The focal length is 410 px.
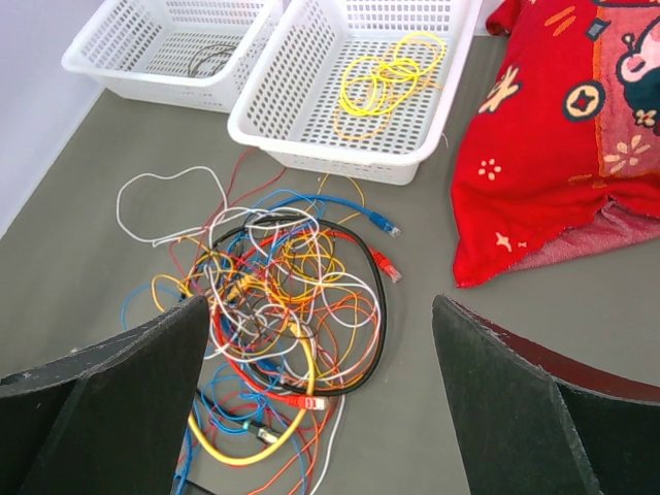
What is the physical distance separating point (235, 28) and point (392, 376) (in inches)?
26.95

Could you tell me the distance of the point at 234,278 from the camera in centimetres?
51.5

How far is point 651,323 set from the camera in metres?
0.396

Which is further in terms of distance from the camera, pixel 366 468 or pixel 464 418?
pixel 366 468

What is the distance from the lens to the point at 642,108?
0.364m

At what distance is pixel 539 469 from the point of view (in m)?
0.075

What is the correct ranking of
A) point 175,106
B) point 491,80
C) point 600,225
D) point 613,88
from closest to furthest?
1. point 613,88
2. point 600,225
3. point 491,80
4. point 175,106

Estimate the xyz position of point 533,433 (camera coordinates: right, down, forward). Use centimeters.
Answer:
(3.9, 3.5, 7.7)

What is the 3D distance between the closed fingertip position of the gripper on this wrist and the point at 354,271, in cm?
34.8

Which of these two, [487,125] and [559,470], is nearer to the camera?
[559,470]

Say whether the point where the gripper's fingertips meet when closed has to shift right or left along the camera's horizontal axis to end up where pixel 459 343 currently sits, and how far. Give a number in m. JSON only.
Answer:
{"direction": "right", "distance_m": 0.042}

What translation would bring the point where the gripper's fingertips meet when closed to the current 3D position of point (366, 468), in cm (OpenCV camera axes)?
(4.0, 19.8, 25.2)

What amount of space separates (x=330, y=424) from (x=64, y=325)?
0.409m

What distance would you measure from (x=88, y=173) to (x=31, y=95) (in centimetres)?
21.2

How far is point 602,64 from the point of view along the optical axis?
375 millimetres

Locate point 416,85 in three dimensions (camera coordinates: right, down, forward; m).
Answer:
(0.125, -0.241, 0.584)

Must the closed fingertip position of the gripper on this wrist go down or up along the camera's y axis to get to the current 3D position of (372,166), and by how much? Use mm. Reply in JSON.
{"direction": "up", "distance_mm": 121}

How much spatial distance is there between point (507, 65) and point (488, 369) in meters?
0.482

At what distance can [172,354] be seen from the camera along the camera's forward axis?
0.368ft

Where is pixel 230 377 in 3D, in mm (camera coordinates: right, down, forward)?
(-116, 149, 473)

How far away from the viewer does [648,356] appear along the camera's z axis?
0.385 metres

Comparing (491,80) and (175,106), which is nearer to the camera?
(491,80)

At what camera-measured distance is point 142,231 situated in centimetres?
60.5

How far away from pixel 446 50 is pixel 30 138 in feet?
2.487

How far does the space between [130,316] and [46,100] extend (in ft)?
1.691

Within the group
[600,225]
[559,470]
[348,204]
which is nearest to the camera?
[559,470]

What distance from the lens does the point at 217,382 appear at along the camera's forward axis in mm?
474
